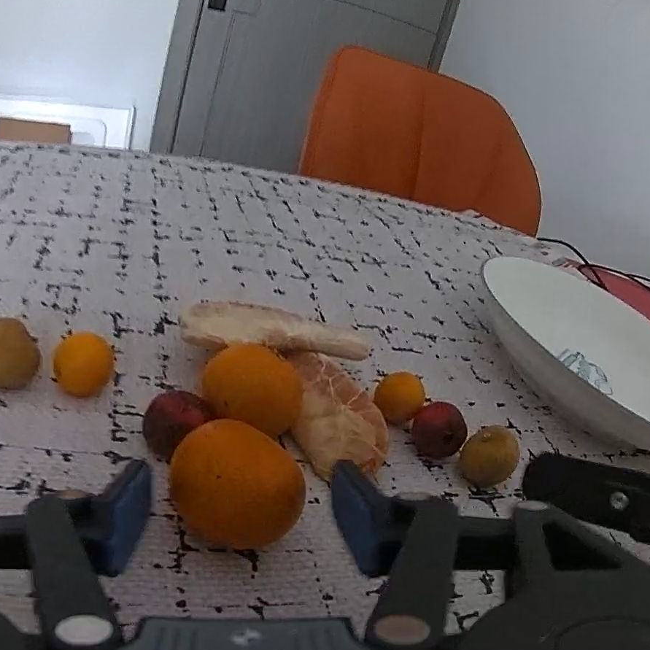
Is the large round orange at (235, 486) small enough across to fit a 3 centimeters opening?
nope
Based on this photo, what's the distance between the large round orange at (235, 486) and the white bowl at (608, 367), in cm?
32.4 centimeters
